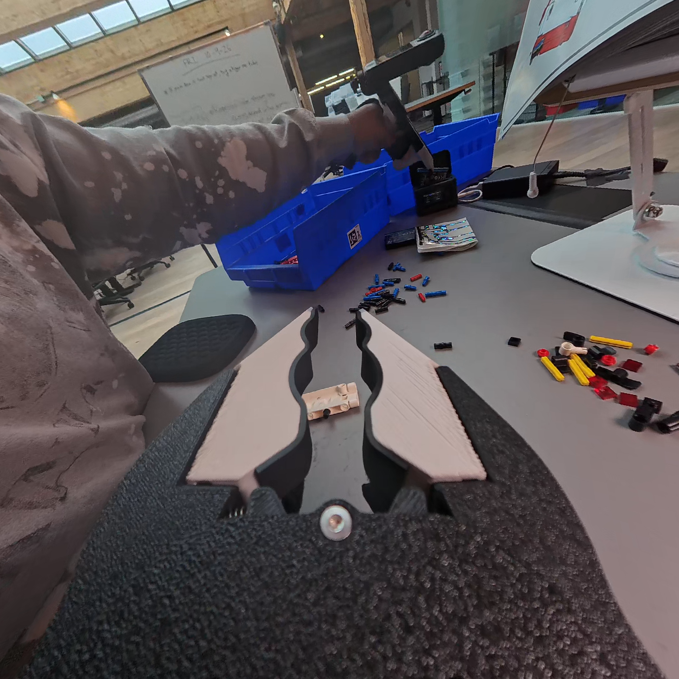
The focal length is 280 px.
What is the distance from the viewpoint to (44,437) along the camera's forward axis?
21.1cm

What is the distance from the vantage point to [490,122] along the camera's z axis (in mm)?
582

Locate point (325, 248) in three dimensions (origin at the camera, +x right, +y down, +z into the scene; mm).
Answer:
(-21, -143, 445)

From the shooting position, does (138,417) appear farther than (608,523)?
Yes

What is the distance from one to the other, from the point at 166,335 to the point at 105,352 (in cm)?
16.8

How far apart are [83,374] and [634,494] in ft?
1.339

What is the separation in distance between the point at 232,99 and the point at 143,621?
267.4 cm

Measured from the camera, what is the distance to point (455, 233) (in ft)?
1.420

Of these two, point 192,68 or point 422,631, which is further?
point 192,68

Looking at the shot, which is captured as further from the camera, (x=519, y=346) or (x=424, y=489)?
(x=519, y=346)

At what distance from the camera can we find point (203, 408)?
0.261 feet

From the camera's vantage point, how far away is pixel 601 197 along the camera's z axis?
1.286 ft

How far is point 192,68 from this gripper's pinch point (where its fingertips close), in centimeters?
260.5

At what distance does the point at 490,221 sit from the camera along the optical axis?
1.457 feet

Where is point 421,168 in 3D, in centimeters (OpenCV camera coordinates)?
(15.7, -32.8, 54.6)

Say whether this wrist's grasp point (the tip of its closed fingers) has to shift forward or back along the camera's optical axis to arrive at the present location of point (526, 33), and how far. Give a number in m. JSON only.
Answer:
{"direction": "forward", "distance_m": 0.125}

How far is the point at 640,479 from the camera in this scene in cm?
15.1

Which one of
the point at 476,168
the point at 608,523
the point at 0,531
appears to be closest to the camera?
the point at 608,523

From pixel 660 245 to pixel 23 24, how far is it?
6165mm

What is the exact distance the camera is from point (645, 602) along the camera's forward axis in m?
0.120

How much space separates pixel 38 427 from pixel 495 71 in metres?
6.256

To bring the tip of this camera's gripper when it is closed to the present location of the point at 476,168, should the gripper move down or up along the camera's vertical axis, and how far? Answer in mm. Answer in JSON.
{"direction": "up", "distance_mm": 363}

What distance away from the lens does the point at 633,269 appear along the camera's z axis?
0.867ft

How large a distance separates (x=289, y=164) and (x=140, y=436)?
1.270ft

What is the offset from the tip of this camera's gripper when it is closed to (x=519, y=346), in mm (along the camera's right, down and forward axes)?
(154, 20, 91)

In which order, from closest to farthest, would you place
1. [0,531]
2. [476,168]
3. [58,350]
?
[0,531], [58,350], [476,168]

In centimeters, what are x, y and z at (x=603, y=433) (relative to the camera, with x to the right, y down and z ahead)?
(16.0, 5.7, 17.3)
